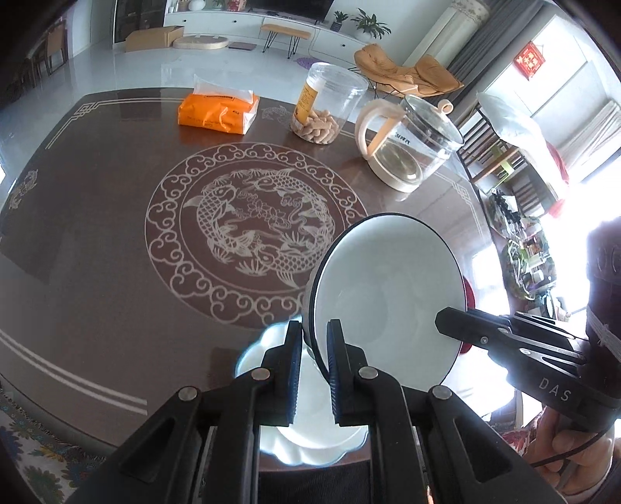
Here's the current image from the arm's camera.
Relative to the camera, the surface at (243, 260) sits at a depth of 0.308 m.
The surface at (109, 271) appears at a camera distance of 0.232 m.
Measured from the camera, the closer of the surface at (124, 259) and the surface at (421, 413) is the surface at (421, 413).
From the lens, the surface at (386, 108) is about 0.346 m away.
